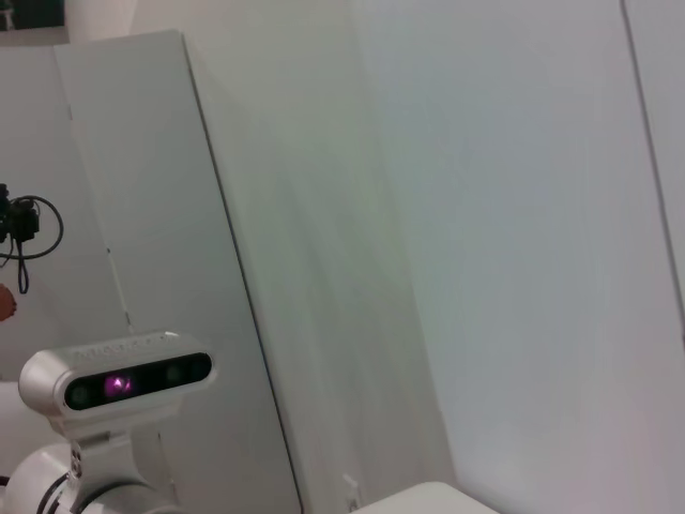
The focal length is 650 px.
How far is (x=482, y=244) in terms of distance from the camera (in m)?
0.66

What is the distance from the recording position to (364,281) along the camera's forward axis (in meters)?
1.29

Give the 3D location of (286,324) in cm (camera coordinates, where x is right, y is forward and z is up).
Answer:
(-17.3, 175.8, -18.0)

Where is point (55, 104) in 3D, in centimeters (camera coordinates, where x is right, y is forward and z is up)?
(-79.9, 177.4, 41.9)

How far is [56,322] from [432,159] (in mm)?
1451

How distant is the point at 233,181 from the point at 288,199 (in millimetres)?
361

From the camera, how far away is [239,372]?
6.504 feet

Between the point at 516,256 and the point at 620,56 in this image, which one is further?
the point at 516,256

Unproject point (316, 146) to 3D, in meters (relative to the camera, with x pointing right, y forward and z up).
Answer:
(-0.069, 1.338, 0.233)

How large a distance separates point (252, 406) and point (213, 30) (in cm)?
109.2

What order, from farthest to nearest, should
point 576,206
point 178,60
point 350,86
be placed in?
point 178,60
point 350,86
point 576,206

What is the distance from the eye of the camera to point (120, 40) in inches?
71.85

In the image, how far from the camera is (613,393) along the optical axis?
544 millimetres

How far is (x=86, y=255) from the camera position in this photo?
5.984ft

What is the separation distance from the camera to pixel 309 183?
4.614ft

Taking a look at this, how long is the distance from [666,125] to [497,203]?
0.648ft

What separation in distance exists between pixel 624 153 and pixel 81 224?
1638 mm

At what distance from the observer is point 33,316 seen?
5.856ft

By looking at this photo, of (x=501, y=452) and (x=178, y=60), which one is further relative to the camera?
(x=178, y=60)

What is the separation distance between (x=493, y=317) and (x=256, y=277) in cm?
127.5

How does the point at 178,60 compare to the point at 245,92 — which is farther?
the point at 178,60

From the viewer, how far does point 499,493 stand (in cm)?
74.4

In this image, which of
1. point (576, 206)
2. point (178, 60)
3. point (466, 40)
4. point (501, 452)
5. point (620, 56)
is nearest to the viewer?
point (620, 56)
